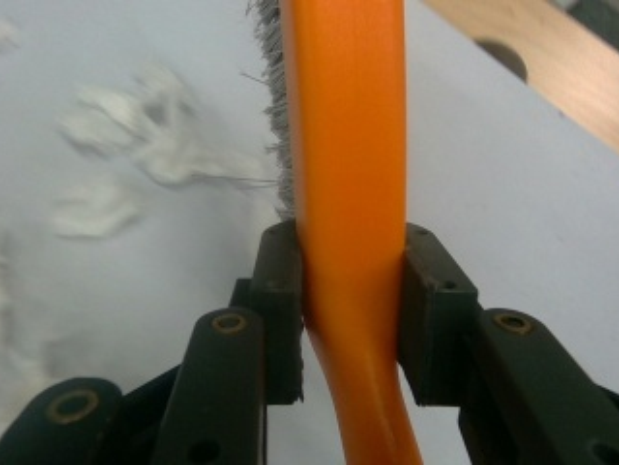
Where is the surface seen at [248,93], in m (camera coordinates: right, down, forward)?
(-0.034, -0.078, 0.237)

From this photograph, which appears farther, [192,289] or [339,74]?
[192,289]

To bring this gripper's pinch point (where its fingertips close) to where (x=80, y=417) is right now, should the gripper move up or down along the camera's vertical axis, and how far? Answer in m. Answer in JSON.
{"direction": "down", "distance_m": 0.018}

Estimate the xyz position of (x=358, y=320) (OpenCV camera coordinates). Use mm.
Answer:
(10, 19, 89)

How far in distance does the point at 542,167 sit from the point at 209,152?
0.188 metres

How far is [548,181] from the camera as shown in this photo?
0.791 feet

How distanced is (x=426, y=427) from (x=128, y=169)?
0.623ft

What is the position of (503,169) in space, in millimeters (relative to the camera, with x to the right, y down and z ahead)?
(111, -36, 240)

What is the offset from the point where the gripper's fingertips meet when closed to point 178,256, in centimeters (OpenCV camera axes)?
(-7.1, 0.5, 9.0)

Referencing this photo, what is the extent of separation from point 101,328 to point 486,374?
0.174 meters

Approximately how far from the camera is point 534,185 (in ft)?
0.784

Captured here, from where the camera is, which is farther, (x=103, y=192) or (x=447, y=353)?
(x=103, y=192)

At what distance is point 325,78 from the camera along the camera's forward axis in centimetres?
7.8

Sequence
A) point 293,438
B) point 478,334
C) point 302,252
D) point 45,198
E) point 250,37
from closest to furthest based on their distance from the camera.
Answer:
point 478,334, point 302,252, point 293,438, point 45,198, point 250,37

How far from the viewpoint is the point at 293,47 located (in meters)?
0.079

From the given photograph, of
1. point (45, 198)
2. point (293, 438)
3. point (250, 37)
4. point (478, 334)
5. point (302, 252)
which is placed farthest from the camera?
point (250, 37)

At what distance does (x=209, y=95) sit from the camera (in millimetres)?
234

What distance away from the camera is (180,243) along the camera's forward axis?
0.671 feet

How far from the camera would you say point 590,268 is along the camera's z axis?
0.226 metres

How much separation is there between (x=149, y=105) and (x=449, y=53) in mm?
183

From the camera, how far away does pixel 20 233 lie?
0.197m

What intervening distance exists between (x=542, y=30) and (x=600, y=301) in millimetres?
202

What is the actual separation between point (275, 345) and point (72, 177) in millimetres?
181

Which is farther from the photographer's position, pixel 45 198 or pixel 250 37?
pixel 250 37

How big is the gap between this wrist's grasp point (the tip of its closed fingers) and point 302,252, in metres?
0.023

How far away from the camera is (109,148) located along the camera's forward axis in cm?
21.2

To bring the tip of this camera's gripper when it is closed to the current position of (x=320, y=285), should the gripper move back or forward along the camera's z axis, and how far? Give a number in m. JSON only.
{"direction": "back", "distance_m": 0.024}
